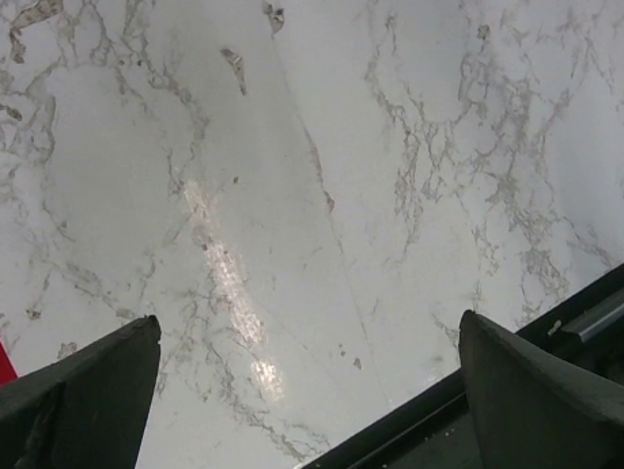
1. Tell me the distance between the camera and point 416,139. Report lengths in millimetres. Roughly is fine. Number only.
363
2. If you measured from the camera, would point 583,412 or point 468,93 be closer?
point 583,412
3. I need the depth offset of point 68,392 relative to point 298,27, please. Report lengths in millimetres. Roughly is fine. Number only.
-225
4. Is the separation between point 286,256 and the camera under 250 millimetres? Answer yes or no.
no
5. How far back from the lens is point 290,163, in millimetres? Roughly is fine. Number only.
322
